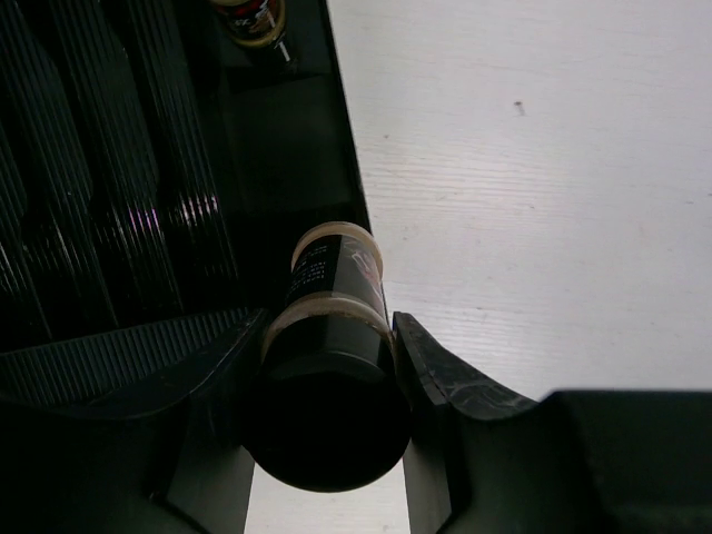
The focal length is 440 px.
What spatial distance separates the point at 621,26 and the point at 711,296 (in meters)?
0.200

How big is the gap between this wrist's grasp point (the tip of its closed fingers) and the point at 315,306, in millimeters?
29

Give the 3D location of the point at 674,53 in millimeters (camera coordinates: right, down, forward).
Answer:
(210, -140, 278)

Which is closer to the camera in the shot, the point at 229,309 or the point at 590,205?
the point at 229,309

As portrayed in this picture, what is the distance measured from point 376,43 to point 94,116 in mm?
180

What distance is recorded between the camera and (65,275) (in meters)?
0.280

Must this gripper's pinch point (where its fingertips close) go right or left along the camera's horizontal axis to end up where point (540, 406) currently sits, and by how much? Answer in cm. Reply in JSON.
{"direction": "right", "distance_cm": 2.3}

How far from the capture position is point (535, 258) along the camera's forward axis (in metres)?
0.304

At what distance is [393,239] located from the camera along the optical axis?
0.298 metres

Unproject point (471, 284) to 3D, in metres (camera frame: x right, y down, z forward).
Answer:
(0.087, 0.009, 0.306)

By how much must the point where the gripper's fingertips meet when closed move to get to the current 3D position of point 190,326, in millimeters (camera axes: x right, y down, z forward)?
(-91, 17, 118)

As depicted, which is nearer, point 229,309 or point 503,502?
point 503,502

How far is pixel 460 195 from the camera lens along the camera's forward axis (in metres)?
0.293

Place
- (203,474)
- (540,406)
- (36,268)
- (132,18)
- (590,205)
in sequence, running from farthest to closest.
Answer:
(590,205)
(36,268)
(132,18)
(203,474)
(540,406)

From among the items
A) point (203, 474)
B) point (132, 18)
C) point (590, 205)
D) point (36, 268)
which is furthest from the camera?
point (590, 205)

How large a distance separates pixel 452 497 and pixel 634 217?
1.007 ft

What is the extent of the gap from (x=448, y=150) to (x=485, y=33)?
0.074 meters

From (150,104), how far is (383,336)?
23.0cm

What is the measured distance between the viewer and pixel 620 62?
27.8cm

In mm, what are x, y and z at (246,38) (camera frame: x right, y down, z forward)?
(-58, -135, 250)

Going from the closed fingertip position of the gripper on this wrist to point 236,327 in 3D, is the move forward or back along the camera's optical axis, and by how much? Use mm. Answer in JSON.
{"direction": "back", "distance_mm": 24}

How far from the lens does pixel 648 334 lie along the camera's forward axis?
1.045ft

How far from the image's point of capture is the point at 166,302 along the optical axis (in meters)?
0.286

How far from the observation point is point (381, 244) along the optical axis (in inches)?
11.75

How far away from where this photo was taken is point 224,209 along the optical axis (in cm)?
27.8

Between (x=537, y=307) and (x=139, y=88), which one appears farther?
(x=537, y=307)

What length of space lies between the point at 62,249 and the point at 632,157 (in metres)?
0.381
